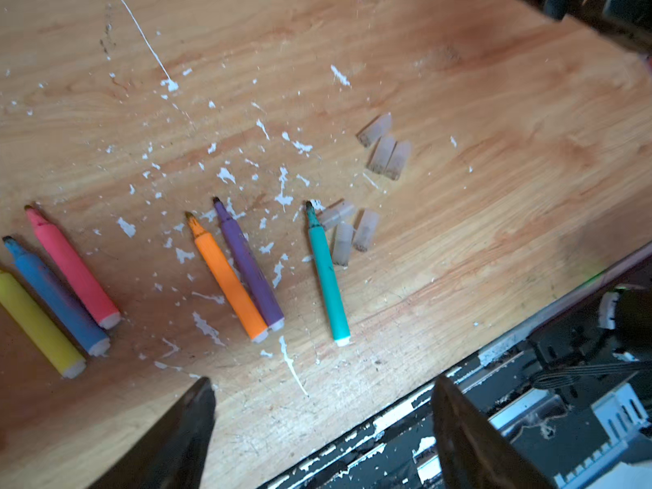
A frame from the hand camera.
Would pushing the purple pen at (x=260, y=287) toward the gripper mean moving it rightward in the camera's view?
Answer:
Yes
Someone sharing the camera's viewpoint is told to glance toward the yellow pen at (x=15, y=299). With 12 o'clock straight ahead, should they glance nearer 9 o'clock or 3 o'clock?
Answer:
9 o'clock
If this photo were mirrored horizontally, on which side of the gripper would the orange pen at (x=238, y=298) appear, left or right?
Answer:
Right
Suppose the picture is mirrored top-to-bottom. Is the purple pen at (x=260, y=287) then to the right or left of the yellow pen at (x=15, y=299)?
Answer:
Right
